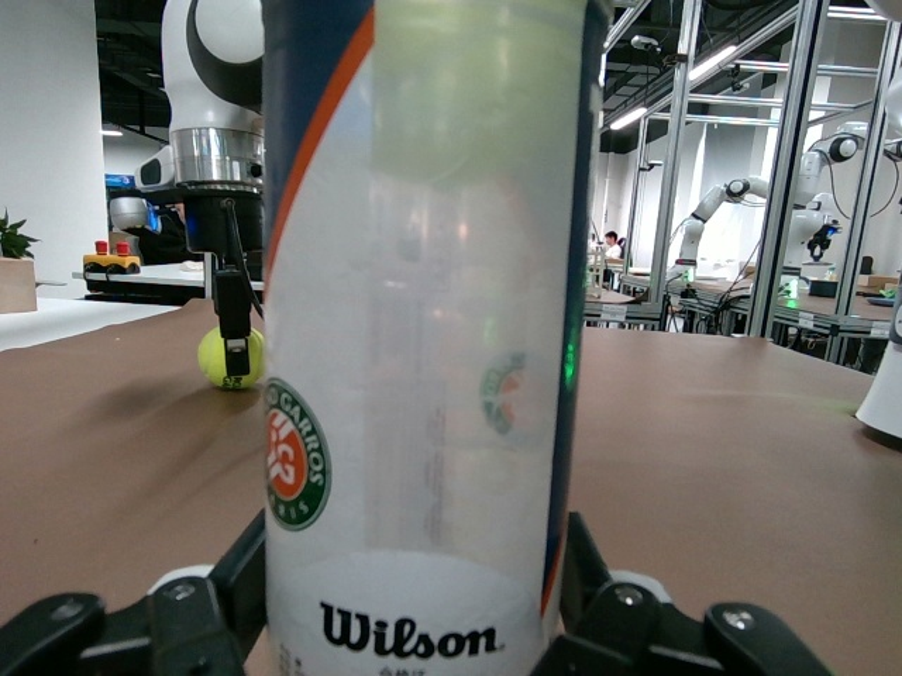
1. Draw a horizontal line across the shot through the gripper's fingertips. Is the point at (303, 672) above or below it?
below
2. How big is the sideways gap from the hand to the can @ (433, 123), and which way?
7 millimeters to the right
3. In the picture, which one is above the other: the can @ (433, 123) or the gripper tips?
the can @ (433, 123)
